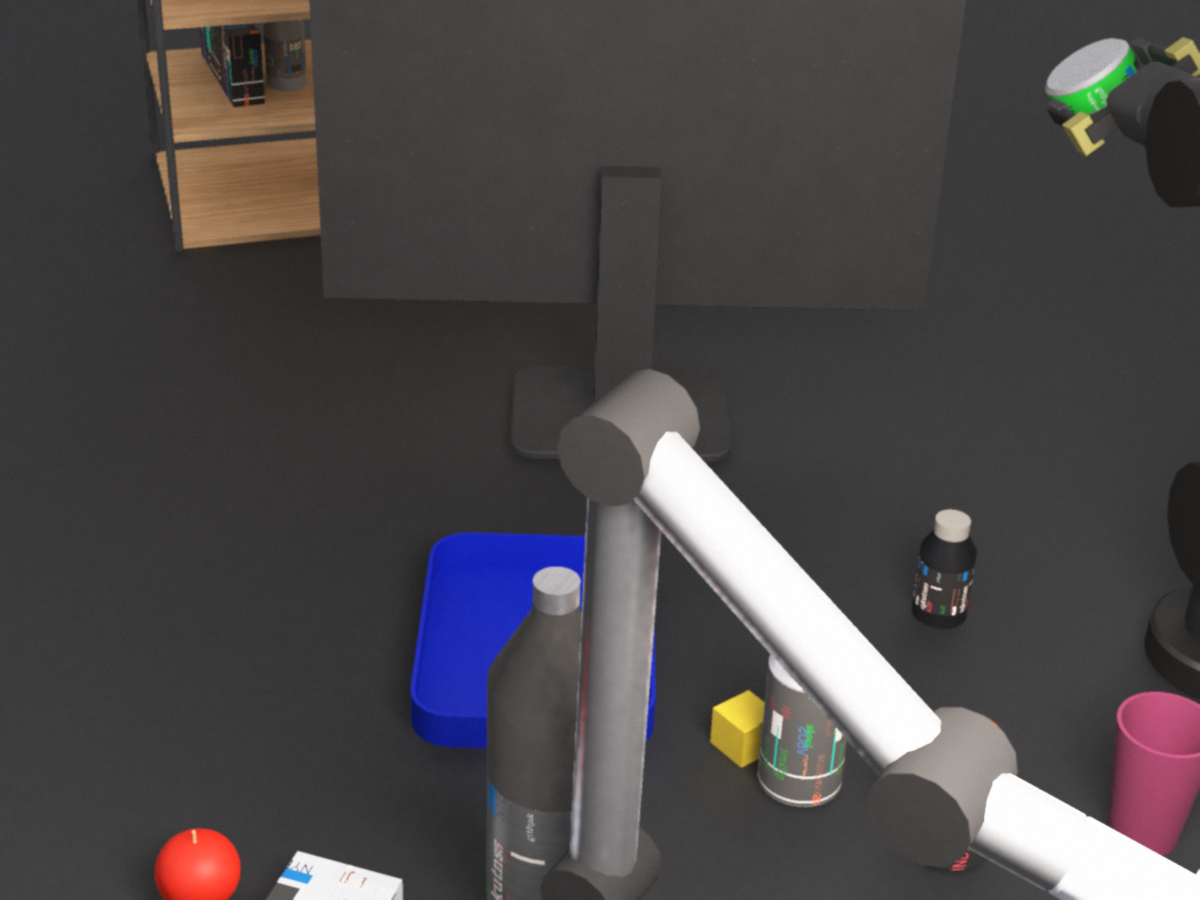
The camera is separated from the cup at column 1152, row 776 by 145 cm.
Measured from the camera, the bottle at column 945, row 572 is 170 cm away.
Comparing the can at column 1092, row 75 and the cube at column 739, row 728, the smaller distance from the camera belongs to the cube.
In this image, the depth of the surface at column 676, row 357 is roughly 213 cm.
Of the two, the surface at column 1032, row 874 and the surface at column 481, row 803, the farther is the surface at column 481, row 803.
